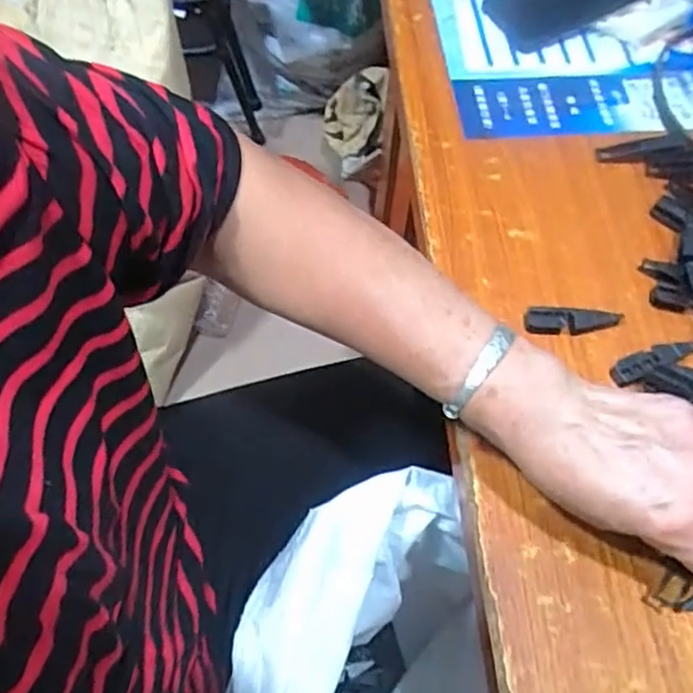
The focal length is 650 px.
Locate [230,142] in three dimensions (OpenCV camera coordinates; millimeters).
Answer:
(-57, -101, 320)

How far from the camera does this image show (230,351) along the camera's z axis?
3.630 feet

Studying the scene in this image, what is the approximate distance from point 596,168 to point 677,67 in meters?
0.164

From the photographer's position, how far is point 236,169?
32.2 cm

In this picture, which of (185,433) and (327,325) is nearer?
(327,325)

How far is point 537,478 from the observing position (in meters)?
0.339

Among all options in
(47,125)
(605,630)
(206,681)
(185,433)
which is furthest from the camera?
(185,433)

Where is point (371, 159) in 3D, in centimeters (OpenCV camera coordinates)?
(4.1, -30.5, 105.3)

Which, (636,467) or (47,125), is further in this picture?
(636,467)

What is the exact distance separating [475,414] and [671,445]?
0.098 meters

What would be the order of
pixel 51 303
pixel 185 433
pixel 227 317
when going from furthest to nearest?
pixel 227 317 > pixel 185 433 > pixel 51 303

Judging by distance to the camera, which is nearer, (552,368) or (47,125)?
(47,125)

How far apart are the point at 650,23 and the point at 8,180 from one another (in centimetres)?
61.0

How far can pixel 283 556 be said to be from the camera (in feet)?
1.515

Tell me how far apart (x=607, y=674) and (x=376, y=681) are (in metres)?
0.519

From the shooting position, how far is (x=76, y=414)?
11.98 inches

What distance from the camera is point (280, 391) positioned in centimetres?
55.1

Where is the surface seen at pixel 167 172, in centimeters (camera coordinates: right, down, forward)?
(-8.0, -7.8, 29.0)

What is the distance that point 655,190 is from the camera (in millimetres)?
520

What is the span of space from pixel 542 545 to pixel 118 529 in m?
0.238

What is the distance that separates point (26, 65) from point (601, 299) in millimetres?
381

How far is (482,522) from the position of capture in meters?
0.383

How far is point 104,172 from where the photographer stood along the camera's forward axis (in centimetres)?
25.9
